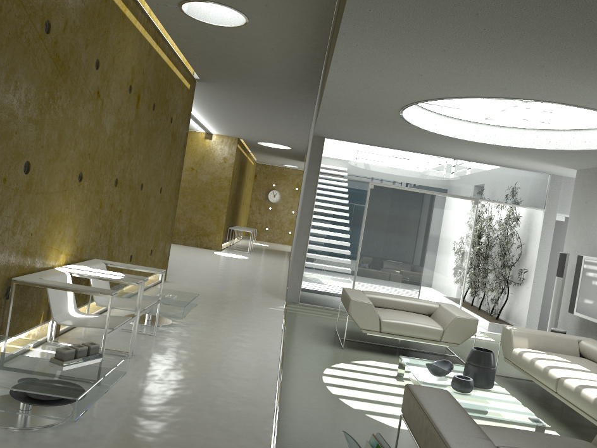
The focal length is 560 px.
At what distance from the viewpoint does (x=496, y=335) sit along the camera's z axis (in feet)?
29.3

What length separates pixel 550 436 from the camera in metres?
3.12

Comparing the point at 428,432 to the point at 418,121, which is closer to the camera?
the point at 428,432

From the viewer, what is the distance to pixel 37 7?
3787mm

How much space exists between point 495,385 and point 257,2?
4083mm

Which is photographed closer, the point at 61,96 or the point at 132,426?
the point at 132,426

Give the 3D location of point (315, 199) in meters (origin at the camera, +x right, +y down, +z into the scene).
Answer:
(0.28, -0.40, 9.03)

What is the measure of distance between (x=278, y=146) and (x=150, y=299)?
38.4ft

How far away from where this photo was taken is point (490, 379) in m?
4.77

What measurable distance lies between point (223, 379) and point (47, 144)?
90.1 inches

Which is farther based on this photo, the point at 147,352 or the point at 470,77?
the point at 147,352

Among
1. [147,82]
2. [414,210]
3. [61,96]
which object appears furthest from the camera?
[414,210]

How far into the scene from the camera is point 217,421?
369cm

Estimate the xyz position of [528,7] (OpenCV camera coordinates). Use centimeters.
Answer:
(122, -115, 298)

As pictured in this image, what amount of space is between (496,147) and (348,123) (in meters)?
2.00

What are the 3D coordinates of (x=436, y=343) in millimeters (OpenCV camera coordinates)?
(1558, 1344, 6322)

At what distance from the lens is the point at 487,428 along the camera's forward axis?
122 inches

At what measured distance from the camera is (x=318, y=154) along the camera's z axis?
9019 millimetres

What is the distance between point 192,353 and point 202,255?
358 inches

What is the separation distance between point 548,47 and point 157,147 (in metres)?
5.23

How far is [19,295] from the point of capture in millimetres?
4176

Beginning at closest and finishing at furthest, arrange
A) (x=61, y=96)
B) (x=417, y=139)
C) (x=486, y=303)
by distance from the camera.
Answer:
(x=61, y=96) → (x=417, y=139) → (x=486, y=303)

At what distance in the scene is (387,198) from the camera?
9002mm
